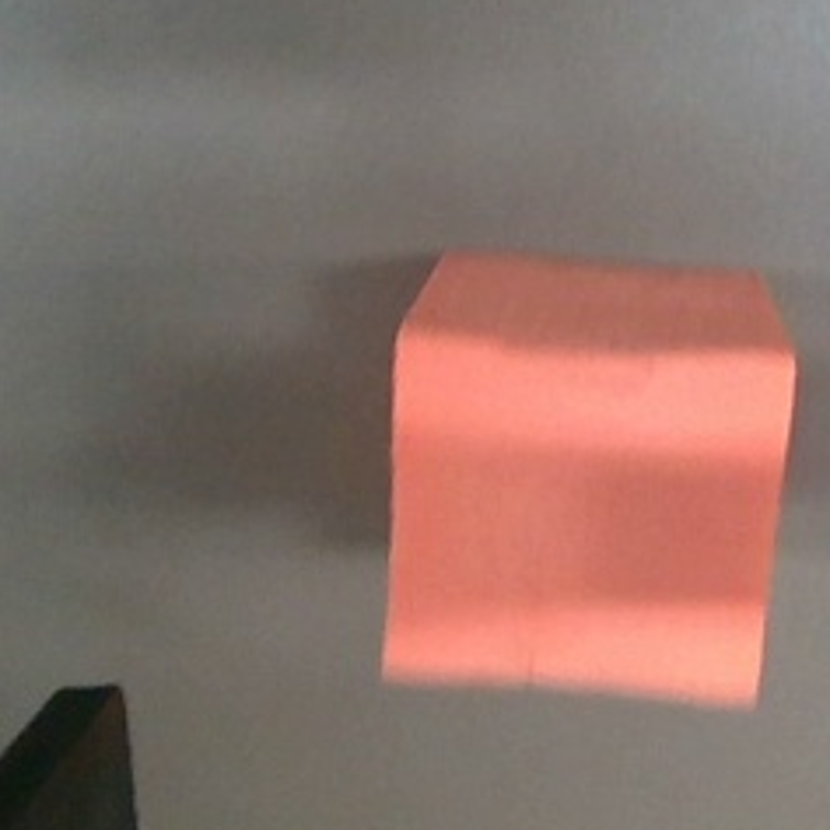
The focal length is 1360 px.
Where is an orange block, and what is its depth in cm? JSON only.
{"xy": [593, 418], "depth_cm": 22.2}
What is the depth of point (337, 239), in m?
0.273
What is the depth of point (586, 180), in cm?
27.0
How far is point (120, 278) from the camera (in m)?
0.276
